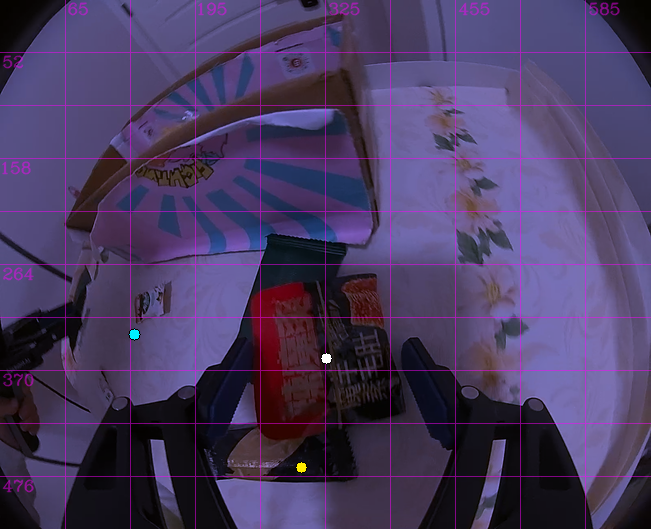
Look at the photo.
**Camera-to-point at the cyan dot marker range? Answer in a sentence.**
Seen from the camera, the point at the cyan dot marker lies at a depth of 189 millimeters.

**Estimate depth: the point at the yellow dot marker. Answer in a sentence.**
The estimated depth of the point at the yellow dot marker from the camera is 103 millimeters.

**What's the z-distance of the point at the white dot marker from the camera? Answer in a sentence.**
Seen from the camera, the point at the white dot marker lies at a depth of 108 millimeters.

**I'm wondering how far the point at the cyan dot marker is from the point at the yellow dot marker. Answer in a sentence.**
Taking depth into account, the point at the yellow dot marker and the point at the cyan dot marker are 201 millimeters apart.

